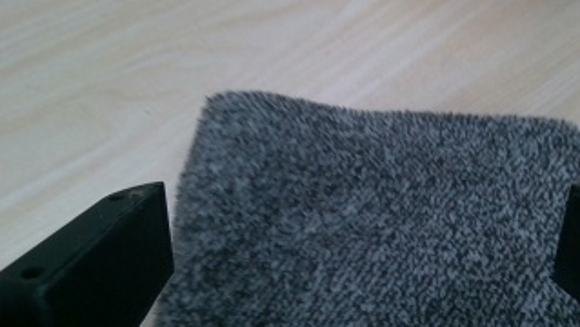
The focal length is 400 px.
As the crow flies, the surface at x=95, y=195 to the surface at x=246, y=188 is 5.7 centimeters.
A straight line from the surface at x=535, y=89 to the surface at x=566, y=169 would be 4.0 centimeters long.
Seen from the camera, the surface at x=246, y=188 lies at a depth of 15.0 centimeters.
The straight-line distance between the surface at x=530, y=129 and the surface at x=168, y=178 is 14.7 centimeters.
